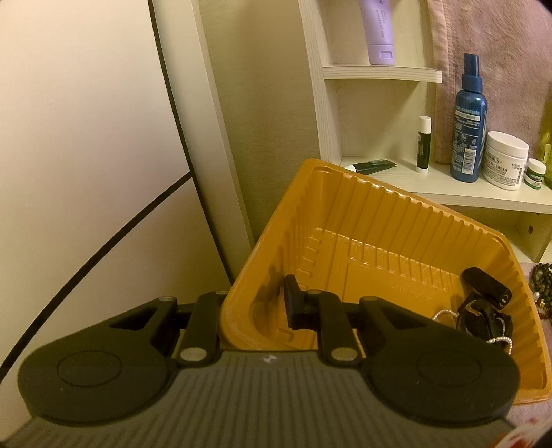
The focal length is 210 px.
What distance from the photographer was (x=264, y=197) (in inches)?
16.82

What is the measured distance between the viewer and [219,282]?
48.5 cm

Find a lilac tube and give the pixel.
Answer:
(377,31)

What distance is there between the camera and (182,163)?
0.353 m

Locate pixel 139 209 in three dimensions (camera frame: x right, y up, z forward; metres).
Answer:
(-0.204, 0.020, 0.289)

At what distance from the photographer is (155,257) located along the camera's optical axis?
0.323 m

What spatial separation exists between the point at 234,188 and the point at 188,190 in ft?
0.272

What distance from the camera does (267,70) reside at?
0.942 feet

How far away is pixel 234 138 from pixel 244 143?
2.0 cm

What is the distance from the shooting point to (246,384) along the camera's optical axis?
0.152ft

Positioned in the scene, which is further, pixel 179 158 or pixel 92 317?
pixel 179 158

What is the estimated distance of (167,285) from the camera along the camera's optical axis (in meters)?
0.347

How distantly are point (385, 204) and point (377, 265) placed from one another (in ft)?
0.210

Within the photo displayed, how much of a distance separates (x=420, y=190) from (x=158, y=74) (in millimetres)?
403

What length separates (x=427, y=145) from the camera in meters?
0.229

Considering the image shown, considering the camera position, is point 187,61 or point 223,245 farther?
point 223,245

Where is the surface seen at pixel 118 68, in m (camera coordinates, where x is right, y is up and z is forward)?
(-0.221, 0.212, 0.201)

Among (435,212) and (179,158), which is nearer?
(435,212)
